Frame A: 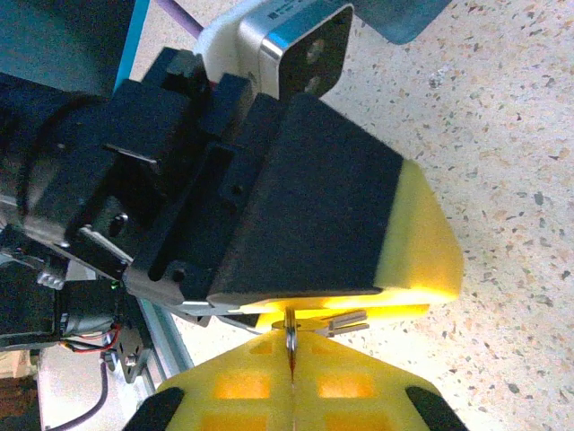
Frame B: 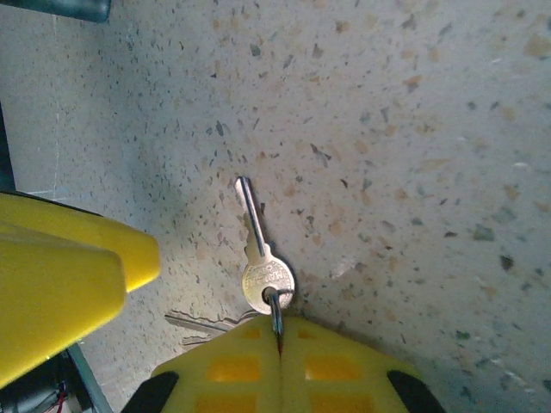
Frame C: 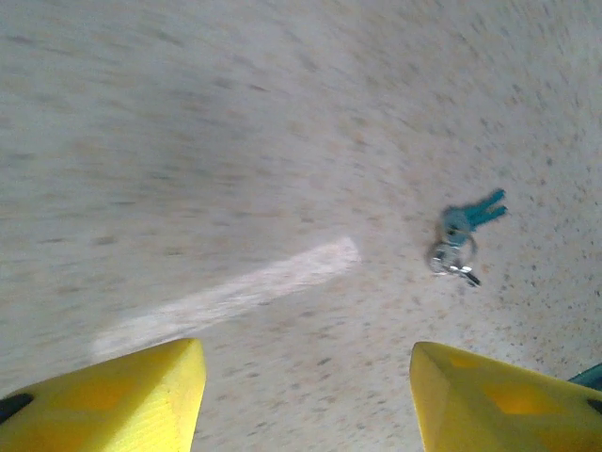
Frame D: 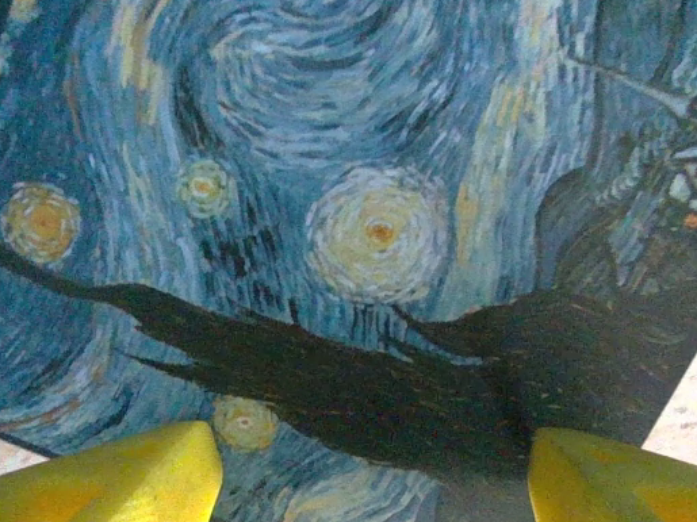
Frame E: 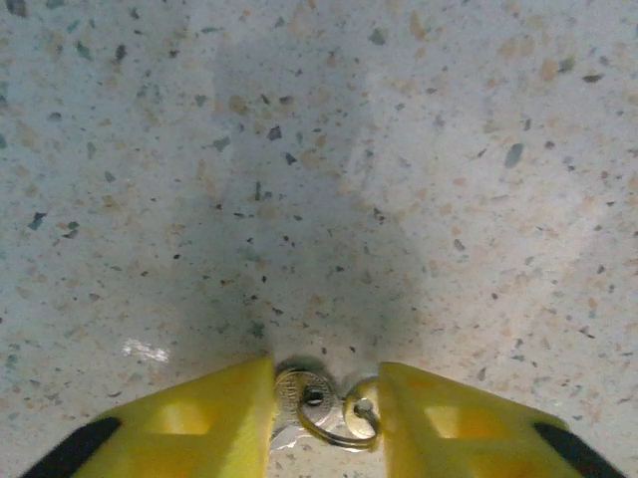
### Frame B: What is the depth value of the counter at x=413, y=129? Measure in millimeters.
About 62 mm.

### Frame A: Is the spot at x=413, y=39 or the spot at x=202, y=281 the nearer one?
The spot at x=202, y=281.

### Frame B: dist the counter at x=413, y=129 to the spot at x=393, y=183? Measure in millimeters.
About 11 mm.

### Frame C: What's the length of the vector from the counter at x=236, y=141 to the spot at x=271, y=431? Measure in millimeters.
About 141 mm.

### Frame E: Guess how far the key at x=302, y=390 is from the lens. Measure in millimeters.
About 97 mm.

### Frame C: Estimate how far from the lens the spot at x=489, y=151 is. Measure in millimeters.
About 168 mm.

